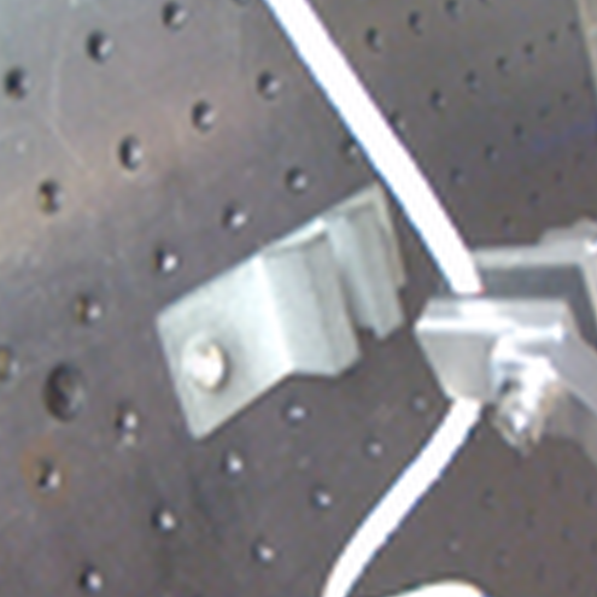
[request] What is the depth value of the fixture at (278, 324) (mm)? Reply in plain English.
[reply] The camera is separated from the fixture at (278, 324) by 186 mm.
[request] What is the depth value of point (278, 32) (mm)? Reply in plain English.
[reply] The camera is separated from point (278, 32) by 193 mm.
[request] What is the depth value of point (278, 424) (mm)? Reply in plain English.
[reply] The camera is separated from point (278, 424) by 189 mm.
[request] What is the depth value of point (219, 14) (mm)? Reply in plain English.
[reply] The camera is separated from point (219, 14) by 181 mm.
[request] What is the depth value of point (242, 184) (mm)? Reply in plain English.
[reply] The camera is separated from point (242, 184) by 185 mm.
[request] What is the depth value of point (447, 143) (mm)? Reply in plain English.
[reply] The camera is separated from point (447, 143) by 236 mm.
